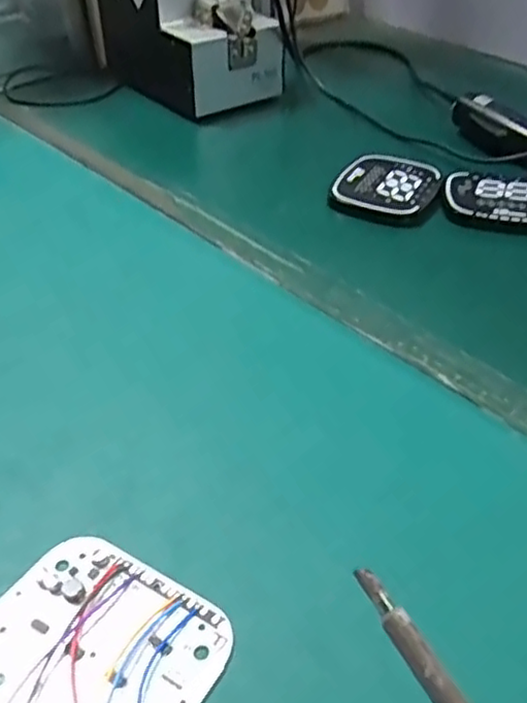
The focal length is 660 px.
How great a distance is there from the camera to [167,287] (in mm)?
495

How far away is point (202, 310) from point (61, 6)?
565mm

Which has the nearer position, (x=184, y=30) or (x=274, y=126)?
(x=184, y=30)

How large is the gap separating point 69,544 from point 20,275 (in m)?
0.26

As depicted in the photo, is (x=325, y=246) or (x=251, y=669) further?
(x=325, y=246)

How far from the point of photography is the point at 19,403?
0.41 metres

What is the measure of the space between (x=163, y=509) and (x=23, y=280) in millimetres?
251

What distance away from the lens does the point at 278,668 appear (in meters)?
0.27

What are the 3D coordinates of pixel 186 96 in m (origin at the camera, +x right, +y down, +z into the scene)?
(-0.081, -0.271, 0.724)

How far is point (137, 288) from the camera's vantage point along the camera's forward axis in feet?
1.63

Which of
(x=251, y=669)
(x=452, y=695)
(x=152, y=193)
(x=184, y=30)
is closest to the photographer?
(x=452, y=695)

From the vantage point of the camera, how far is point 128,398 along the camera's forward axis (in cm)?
41.0

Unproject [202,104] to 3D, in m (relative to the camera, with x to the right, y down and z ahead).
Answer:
(-0.064, -0.263, 0.726)

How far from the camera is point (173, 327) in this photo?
46.3 cm

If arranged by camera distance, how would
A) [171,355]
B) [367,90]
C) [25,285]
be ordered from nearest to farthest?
1. [171,355]
2. [25,285]
3. [367,90]

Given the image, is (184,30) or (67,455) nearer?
(67,455)

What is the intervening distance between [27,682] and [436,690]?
0.18m

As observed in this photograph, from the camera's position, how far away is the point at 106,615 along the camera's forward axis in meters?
0.29

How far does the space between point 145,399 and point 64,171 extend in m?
0.32

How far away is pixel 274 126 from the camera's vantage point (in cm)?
80.8

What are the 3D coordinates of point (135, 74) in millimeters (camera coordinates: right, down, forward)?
(-146, -318, 789)

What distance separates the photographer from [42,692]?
26.9cm

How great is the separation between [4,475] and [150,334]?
5.43 inches
